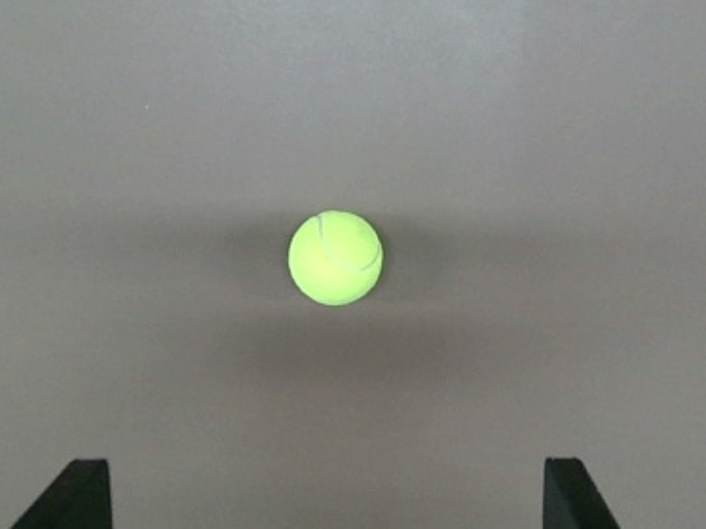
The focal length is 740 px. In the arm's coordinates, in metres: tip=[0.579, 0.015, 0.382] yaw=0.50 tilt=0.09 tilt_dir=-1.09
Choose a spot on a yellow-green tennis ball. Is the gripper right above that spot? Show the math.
Yellow-green tennis ball: at (334, 245)
Where the gripper would land: (363, 190)
Offset right in the picture ≈ -0.017 m
Offset up in the picture ≈ -0.020 m
Picture right, in the arm's axes = (cos(yaw), sin(yaw)) = (cos(0.50), sin(0.50)) = (0.878, 0.479)
Picture up, in the arm's axes = (-sin(yaw), cos(yaw)) = (-0.479, 0.878)
Move = offset right × picture right + offset up × picture up = -0.017 × (0.878, 0.479) + (-0.020) × (-0.479, 0.878) = (-0.005, -0.026) m
Goal = tip + move = (0.579, 0.015) + (-0.005, -0.026) = (0.574, -0.011) m
Length of the move = √((-0.005)² + (-0.026)²) = 0.026 m
Lined up (within 0.02 m)? 0.026 ≥ 0.02, so no
